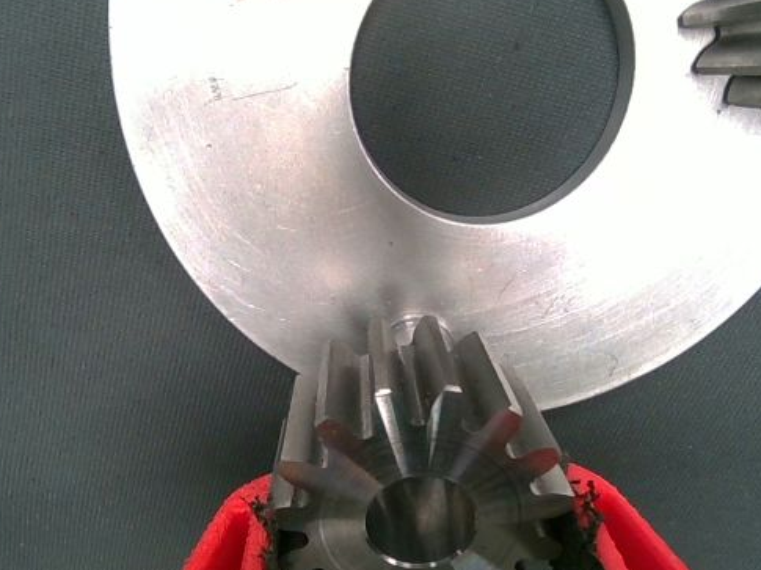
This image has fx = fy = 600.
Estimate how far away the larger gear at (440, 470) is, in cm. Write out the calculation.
Actual size: about 3.8 cm
Edges: (273, 486), (559, 459)
Apparent size = sqrt((559 - 273)^2 + (486 - 459)^2) = 287 px
Distance = focal length * actual size / apparent size = 600 * 3.8 / 287 = 7.9 cm
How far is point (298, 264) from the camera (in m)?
0.120
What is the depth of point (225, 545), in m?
0.076
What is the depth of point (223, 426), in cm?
14.3
